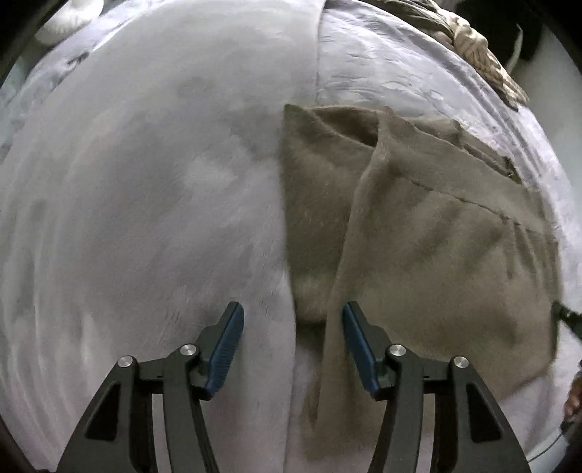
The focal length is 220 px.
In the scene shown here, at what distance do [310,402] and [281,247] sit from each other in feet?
0.326

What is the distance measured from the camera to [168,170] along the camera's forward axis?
13.1cm

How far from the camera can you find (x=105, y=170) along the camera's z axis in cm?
12.6

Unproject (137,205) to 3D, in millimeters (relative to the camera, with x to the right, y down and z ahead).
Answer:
(-104, -28, 124)

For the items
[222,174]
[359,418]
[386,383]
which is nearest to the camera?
[386,383]

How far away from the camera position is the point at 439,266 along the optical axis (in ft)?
0.422

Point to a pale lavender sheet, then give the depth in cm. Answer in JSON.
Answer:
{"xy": [145, 203], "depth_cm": 12.5}

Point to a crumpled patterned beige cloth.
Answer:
(472, 47)

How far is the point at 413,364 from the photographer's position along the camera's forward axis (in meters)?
0.063

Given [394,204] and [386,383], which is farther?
[394,204]

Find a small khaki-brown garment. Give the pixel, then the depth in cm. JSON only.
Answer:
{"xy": [418, 233], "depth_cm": 13.6}

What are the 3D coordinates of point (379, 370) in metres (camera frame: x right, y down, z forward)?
(0.032, 0.045, 0.069)

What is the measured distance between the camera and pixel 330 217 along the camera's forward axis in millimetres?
144

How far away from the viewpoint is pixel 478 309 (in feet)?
0.360

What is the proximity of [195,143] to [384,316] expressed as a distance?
170 mm

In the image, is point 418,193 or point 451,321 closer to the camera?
point 451,321

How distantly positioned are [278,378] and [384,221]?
121mm

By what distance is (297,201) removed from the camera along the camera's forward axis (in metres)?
0.148

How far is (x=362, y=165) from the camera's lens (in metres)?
0.157

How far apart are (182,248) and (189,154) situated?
6.6 cm
